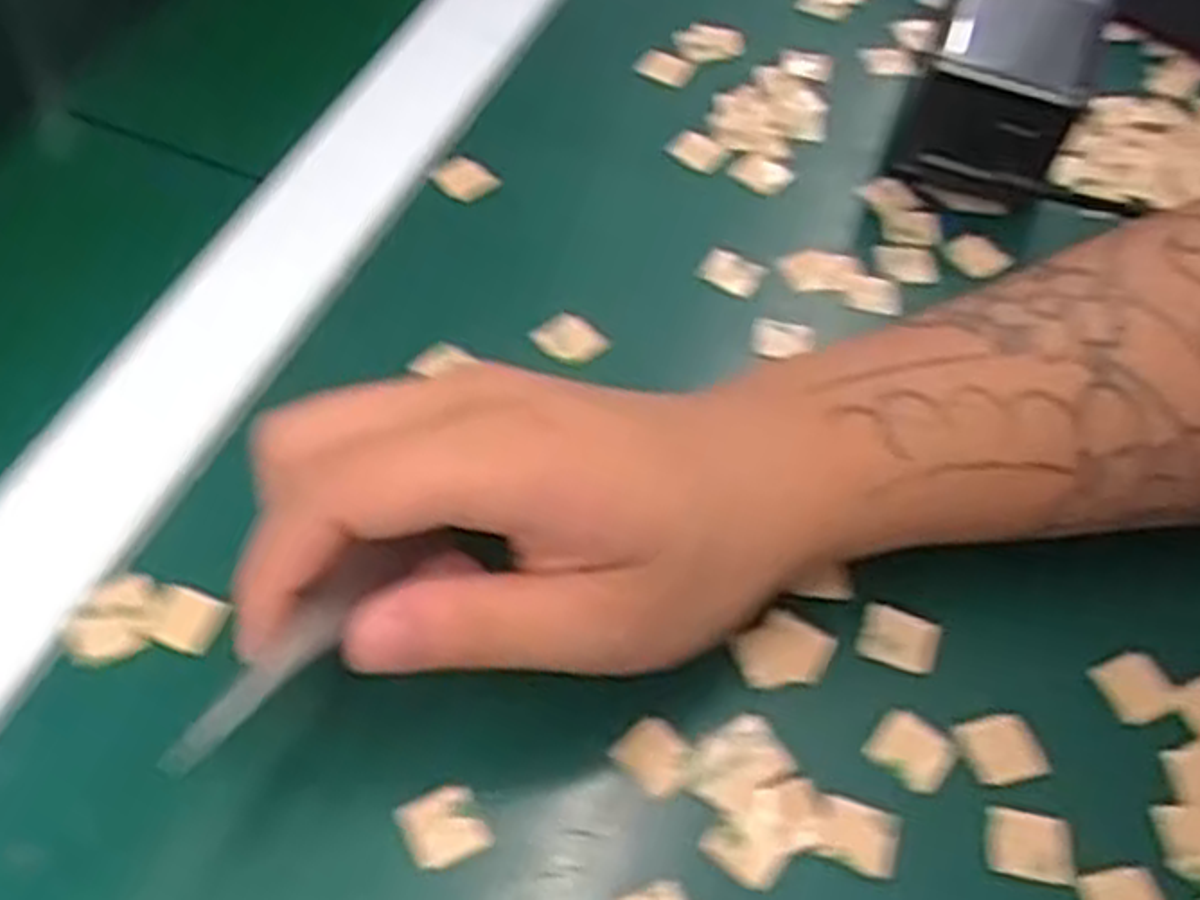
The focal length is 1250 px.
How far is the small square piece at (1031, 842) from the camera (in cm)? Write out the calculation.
Edges: (986, 847), (1072, 847)
Actual span ≈ 2.0 cm
Span in pixels = 1072 - 986 = 86 px
Distance from the camera = focal length × actual span / span in pixels = 1250 × 2.0 / 86 = 29.1 cm
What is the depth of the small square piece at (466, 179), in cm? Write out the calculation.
Edges: (445, 160), (482, 198)
Actual span ≈ 1.8 cm
Span in pixels = √((482 - 445)² + (198 - 160)²) = 53 px
Distance from the camera = focal length × actual span / span in pixels = 1250 × 1.8 / 53 = 42.5 cm
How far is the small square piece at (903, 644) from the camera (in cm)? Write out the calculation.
Edges: (860, 625), (938, 654)
Actual span ≈ 2.2 cm
Span in pixels = √((938 - 860)² + (654 - 625)²) = 83 px
Distance from the camera = focal length × actual span / span in pixels = 1250 × 2.2 / 83 = 33.1 cm
